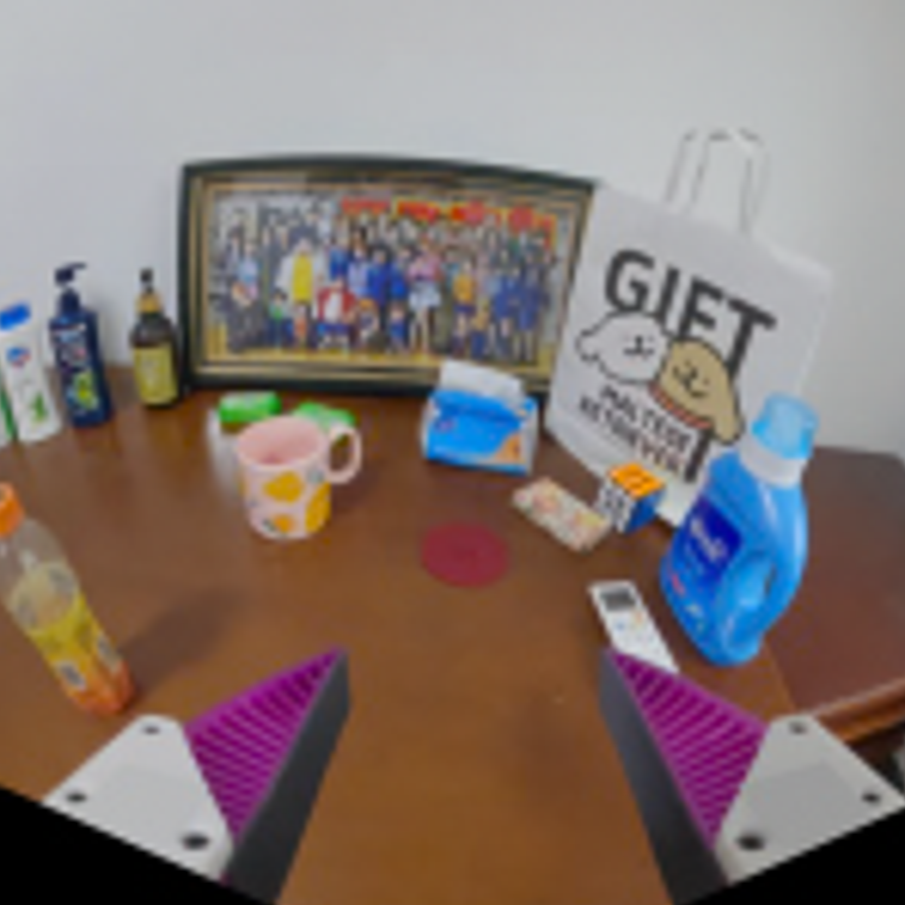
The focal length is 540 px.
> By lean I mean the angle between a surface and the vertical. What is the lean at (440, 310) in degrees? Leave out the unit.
10
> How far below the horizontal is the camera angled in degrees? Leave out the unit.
34
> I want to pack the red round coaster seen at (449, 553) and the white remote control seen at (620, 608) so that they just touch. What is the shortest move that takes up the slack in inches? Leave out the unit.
3.5
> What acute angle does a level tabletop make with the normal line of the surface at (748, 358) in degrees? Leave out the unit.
0
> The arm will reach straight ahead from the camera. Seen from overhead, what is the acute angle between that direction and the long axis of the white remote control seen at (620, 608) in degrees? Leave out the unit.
12
